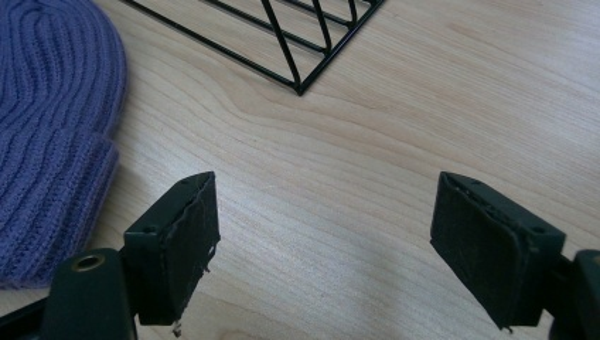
foreground pick, the spot at column 537, row 84 vs the spot at column 84, row 216 = spot at column 84, row 216
the spot at column 286, row 225 observed depth (cm) = 14
dist the spot at column 111, row 27 to the spot at column 16, row 68 (cm) = 5
